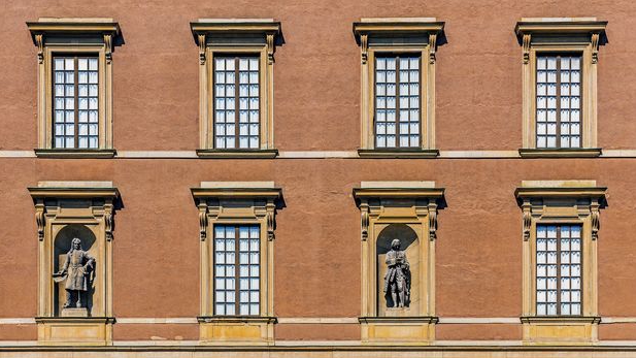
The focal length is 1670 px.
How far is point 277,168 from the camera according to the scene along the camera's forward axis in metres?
37.6

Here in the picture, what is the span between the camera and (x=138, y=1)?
38190mm

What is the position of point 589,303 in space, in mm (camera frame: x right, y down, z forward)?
(6048, 2782, 37216)

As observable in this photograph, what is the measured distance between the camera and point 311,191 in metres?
37.7

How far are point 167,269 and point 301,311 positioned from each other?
3158 millimetres

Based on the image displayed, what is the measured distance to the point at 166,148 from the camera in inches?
1486

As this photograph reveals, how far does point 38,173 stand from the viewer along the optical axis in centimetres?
3760

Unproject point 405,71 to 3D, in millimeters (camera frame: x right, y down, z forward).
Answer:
(1989, -2434, 37875)

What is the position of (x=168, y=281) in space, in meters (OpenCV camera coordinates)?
(-3.36, 2.30, 37.53)

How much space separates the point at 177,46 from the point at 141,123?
193cm

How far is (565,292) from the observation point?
3737 cm

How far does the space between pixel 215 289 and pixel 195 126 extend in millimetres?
3712

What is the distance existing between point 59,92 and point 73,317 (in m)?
5.12

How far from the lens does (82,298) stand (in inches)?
1478

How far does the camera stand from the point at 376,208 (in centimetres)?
3750

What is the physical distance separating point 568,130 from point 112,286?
10863 mm

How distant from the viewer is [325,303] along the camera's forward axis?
37.4 m

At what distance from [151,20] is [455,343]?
1006 cm
